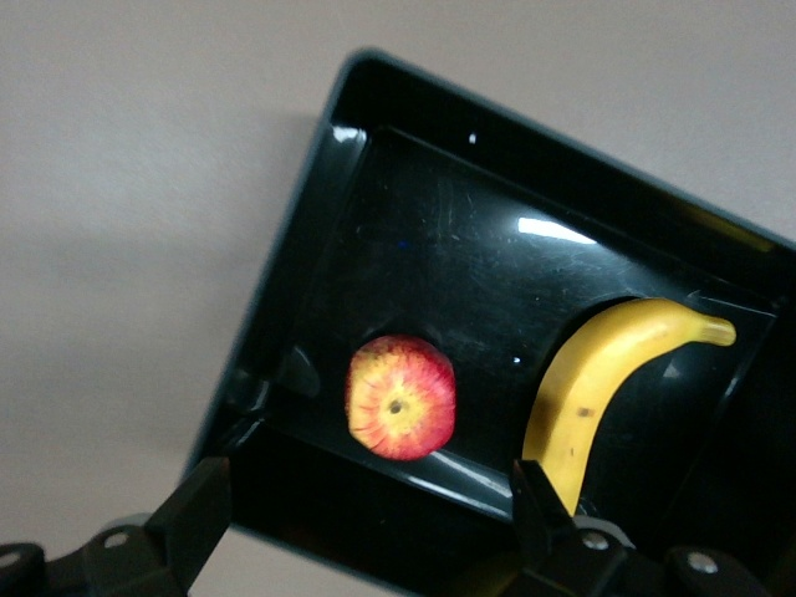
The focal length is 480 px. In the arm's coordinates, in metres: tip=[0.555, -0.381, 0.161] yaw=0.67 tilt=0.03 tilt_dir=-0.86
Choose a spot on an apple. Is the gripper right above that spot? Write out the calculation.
Apple: at (399, 384)
Going straight down, the gripper lands at: (383, 393)
Gap right in the image ≈ 0.009 m
Gap up in the image ≈ 0.005 m
Image right, in the arm's axes = (cos(yaw), sin(yaw)) = (cos(0.67), sin(0.67)) = (0.784, 0.621)
Image up, in the arm's axes = (-sin(yaw), cos(yaw)) = (-0.621, 0.784)
Move = gap right × image right + gap up × image up = 0.009 × (0.784, 0.621) + 0.005 × (-0.621, 0.784) = (0.004, 0.010) m
New position = tip + move = (0.555, -0.381) + (0.004, 0.010) = (0.559, -0.371) m
Length of the move = √(0.004² + 0.010²) = 0.011 m
Lined up (within 0.02 m)? 0.011 < 0.02, so yes
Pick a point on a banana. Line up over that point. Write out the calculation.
Banana: at (637, 330)
Going straight down, the gripper lands at: (383, 393)
Gap right in the image ≈ 0.156 m
Gap up in the image ≈ 0.028 m
Image right, in the arm's axes = (cos(yaw), sin(yaw)) = (cos(0.67), sin(0.67)) = (0.784, 0.621)
Image up, in the arm's axes = (-sin(yaw), cos(yaw)) = (-0.621, 0.784)
Move = gap right × image right + gap up × image up = 0.156 × (0.784, 0.621) + 0.028 × (-0.621, 0.784) = (0.105, 0.119) m
New position = tip + move = (0.555, -0.381) + (0.105, 0.119) = (0.660, -0.262) m
Length of the move = √(0.105² + 0.119²) = 0.159 m
Lined up to begin with (within 0.02 m)? 0.159 ≥ 0.02, so no
